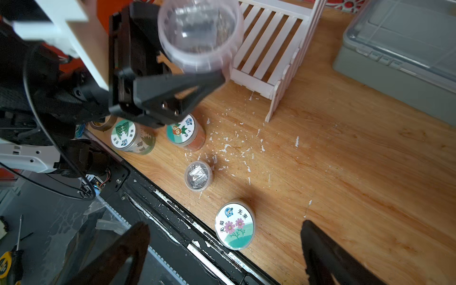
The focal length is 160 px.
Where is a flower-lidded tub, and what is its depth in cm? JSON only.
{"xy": [235, 219], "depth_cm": 32.4}
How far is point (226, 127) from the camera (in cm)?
47.0
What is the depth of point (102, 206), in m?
0.482
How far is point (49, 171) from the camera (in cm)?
35.4
